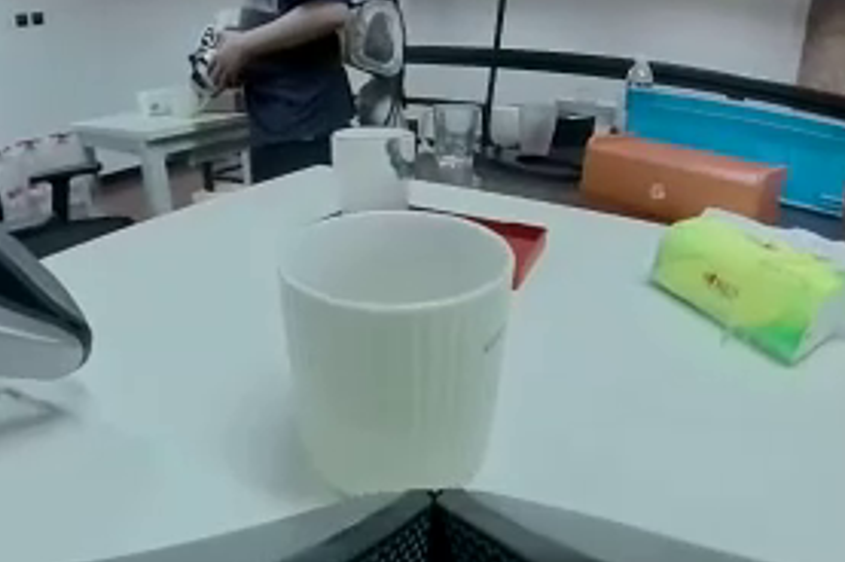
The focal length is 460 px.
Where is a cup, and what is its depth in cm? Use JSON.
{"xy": [370, 355], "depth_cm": 14.1}
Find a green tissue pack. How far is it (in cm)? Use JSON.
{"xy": [788, 291], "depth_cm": 26.2}
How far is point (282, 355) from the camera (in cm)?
26.9
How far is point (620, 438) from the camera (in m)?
0.213
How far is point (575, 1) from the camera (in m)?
5.128
